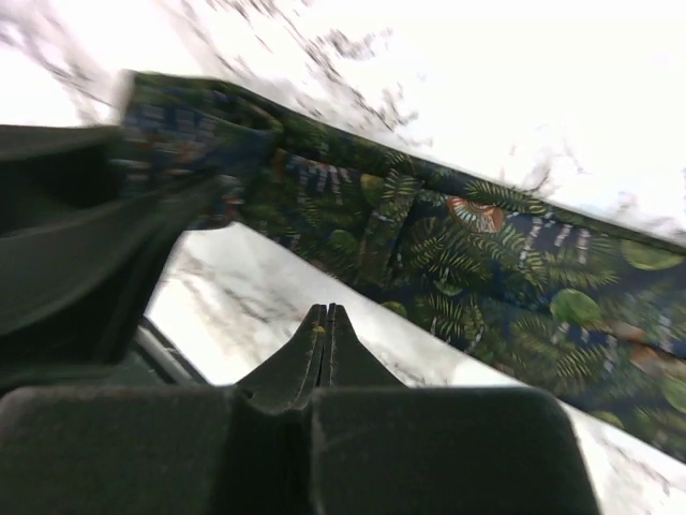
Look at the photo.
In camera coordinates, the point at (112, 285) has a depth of 12.6 cm.
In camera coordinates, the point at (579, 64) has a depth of 13.2 cm.
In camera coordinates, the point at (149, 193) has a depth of 13.1 cm.
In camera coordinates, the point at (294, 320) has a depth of 21.6 cm.
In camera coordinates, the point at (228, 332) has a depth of 24.0 cm.
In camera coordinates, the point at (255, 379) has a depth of 8.4 cm.
